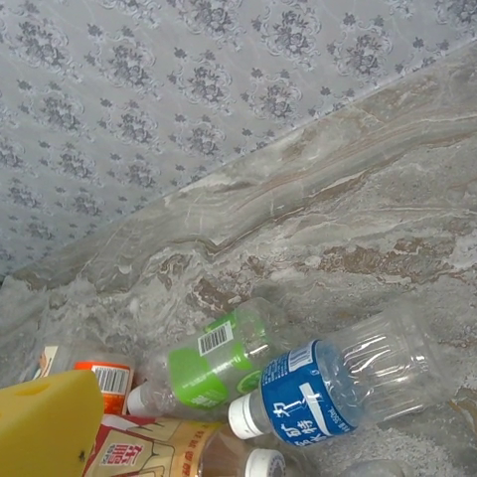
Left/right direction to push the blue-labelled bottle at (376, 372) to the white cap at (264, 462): left.
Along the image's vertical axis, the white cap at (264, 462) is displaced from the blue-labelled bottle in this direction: down.
